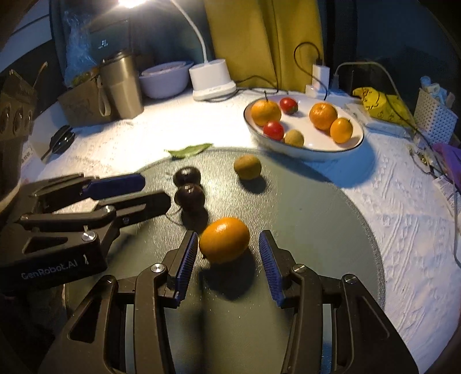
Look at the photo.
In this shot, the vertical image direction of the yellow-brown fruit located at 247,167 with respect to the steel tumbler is down.
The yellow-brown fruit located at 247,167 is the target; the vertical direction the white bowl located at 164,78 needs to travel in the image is down.
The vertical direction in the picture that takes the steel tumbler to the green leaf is down.
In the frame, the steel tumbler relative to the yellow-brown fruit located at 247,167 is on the left.
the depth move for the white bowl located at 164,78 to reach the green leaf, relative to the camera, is closer
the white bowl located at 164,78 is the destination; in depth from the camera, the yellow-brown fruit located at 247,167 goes farther
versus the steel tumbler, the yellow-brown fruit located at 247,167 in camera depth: closer
